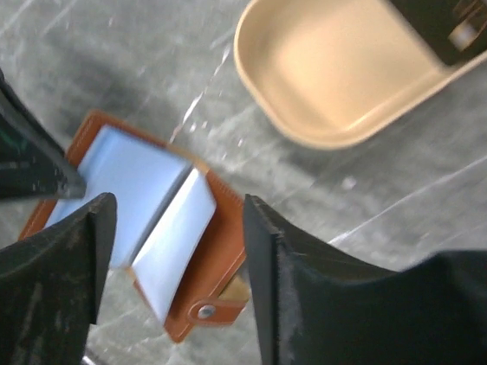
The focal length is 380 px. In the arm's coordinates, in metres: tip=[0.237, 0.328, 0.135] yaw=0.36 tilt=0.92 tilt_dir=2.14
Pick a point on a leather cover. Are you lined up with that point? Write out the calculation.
Leather cover: pixel (217, 257)
Where the gripper would land if lowered straight down: (227, 186)
Gap right in the picture ≈ -0.003 m
Gap up in the picture ≈ -0.045 m
Picture right, in the arm's axes = (cos(yaw), sin(yaw)) = (cos(0.36), sin(0.36)) = (0.936, 0.352)
Picture up, in the arm's axes = (-sin(yaw), cos(yaw)) = (-0.352, 0.936)
Move = gap right × picture right + gap up × picture up = -0.003 × (0.936, 0.352) + (-0.045) × (-0.352, 0.936) = (0.013, -0.043) m
New position = tip + move = (0.237, 0.328) + (0.013, -0.043) = (0.250, 0.285) m
Length of the move = √(0.013² + (-0.043)²) = 0.045 m
Lined up (within 0.02 m)? 0.045 ≥ 0.02, so no
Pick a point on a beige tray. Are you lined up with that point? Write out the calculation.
Beige tray: pixel (338, 66)
Where the gripper would land if lowered straight down: (227, 186)
Gap right in the picture ≈ 0.073 m
Gap up in the picture ≈ 0.079 m
Picture right, in the arm's axes = (cos(yaw), sin(yaw)) = (cos(0.36), sin(0.36)) = (0.936, 0.352)
Picture up, in the arm's axes = (-sin(yaw), cos(yaw)) = (-0.352, 0.936)
Move = gap right × picture right + gap up × picture up = 0.073 × (0.936, 0.352) + 0.079 × (-0.352, 0.936) = (0.041, 0.100) m
New position = tip + move = (0.237, 0.328) + (0.041, 0.100) = (0.278, 0.428) m
Length of the move = √(0.041² + 0.100²) = 0.108 m
Lined up (within 0.02 m)? 0.108 ≥ 0.02, so no
